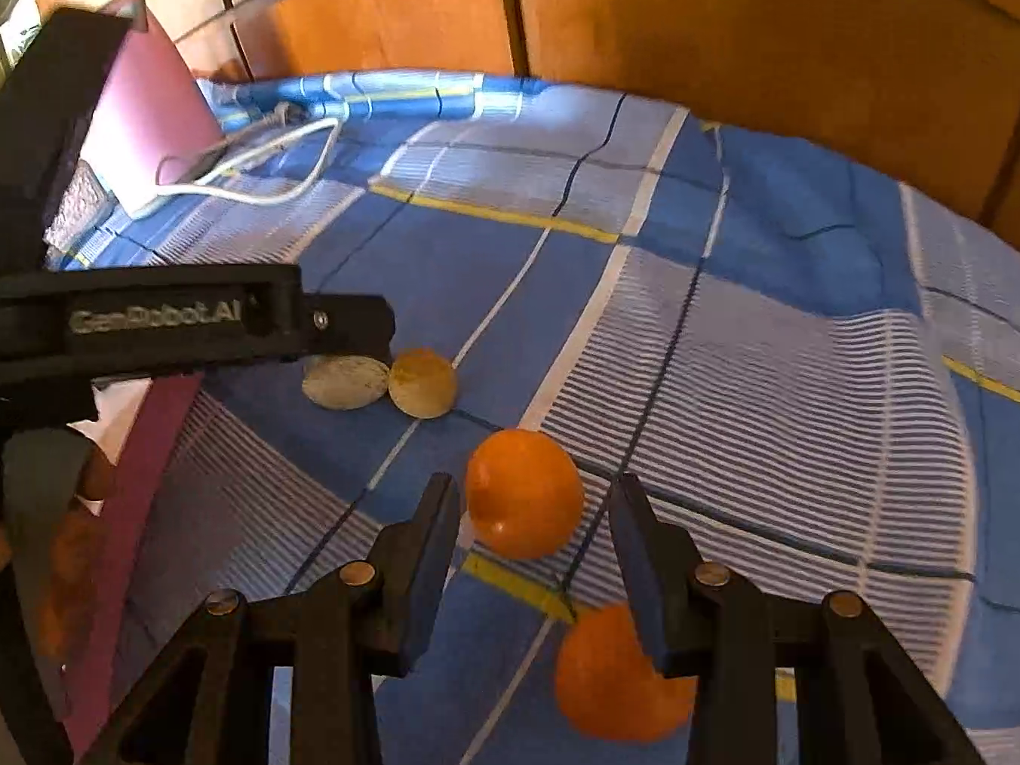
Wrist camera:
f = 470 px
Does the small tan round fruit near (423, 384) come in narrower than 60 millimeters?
yes
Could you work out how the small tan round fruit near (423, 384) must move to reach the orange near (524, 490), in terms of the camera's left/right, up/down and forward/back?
36 millimeters to the right / 27 millimeters down / 36 millimeters back
